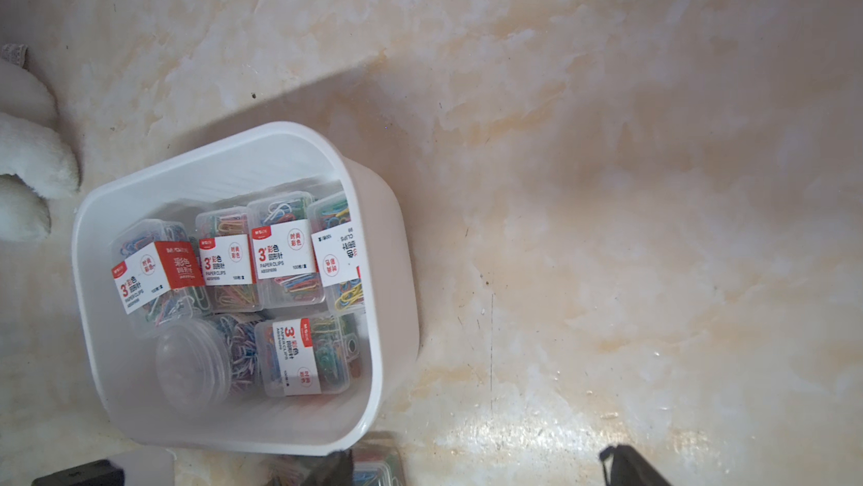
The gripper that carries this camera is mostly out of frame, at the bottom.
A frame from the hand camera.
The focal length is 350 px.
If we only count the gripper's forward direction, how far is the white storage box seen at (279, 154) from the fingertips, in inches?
5.7 in from the fingertips.
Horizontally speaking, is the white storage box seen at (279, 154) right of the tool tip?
No.
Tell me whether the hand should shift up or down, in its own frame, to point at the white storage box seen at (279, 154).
Go up.
